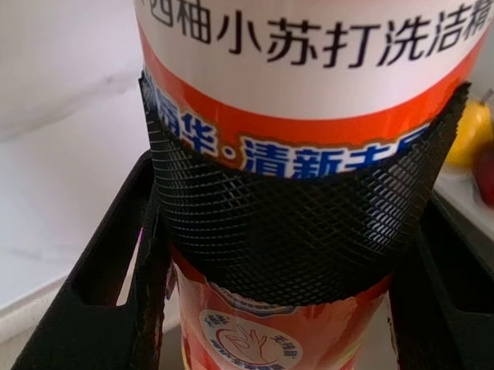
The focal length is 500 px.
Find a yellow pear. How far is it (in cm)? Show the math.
Location: (476, 132)
Edge pixels: (462, 167), (489, 90)
Apparent span = √((489 − 462)² + (167 − 90)²) = 82 px
Physical span ≈ 10.5 cm
Depth = focal length × physical span / apparent span = 500 × 10.5 / 82 = 64.0 cm
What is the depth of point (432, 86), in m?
0.067
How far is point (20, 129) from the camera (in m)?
0.437
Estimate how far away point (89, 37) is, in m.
0.415
